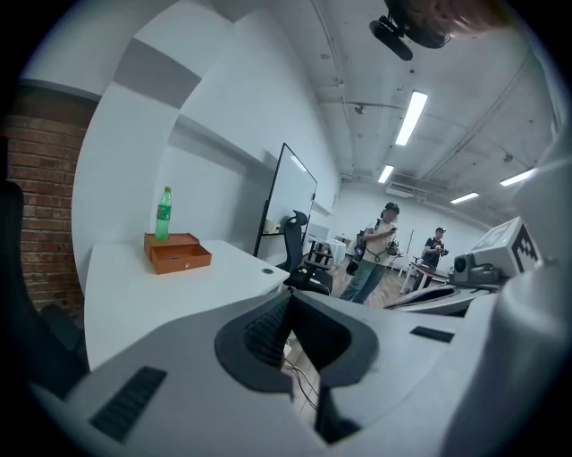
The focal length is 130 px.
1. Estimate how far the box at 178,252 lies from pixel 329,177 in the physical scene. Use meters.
3.650 m
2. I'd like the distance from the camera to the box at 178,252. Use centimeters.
I'd estimate 52.4 cm.
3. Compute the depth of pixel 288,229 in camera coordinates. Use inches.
Roughly 55.0 in.
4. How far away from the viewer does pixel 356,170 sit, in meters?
Close to 4.317 m.
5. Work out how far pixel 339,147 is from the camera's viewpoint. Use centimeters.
Roughly 324.8 cm from the viewpoint.
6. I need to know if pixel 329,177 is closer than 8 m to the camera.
yes
